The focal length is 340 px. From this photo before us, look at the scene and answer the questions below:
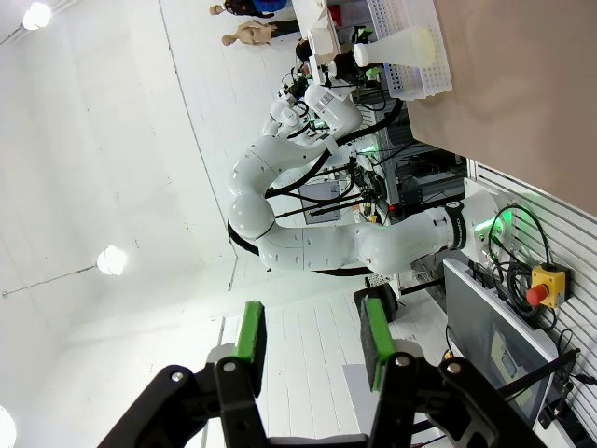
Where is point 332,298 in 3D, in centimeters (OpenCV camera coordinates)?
(35.4, 76.7, 360.9)

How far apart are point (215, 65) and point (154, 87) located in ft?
3.23

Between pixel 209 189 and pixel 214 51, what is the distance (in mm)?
2091

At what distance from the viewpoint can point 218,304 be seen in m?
3.98

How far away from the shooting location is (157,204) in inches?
193.26

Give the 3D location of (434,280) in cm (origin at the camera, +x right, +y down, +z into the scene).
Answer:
(128.1, 50.3, 302.3)

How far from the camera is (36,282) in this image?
3626 millimetres

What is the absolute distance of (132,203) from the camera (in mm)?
4838

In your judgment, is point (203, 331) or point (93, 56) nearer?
point (203, 331)

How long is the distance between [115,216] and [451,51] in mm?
5363

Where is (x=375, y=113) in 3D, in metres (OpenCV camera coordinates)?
(0.418, -0.633, 1.767)

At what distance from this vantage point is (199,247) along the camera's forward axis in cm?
517.8

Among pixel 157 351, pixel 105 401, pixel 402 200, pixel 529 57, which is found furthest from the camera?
pixel 157 351

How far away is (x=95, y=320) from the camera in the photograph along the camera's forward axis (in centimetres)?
411.8

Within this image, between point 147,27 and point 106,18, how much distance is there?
79.9cm

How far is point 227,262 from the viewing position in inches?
200.63

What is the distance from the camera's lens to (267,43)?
4.49 m

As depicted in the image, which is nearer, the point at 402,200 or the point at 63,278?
the point at 402,200

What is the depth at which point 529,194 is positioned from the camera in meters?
0.65

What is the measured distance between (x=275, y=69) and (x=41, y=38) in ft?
13.65

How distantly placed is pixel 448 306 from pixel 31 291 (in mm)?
4821

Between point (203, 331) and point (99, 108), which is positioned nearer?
point (203, 331)

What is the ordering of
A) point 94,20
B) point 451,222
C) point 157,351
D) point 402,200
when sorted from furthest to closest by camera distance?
point 94,20
point 157,351
point 402,200
point 451,222
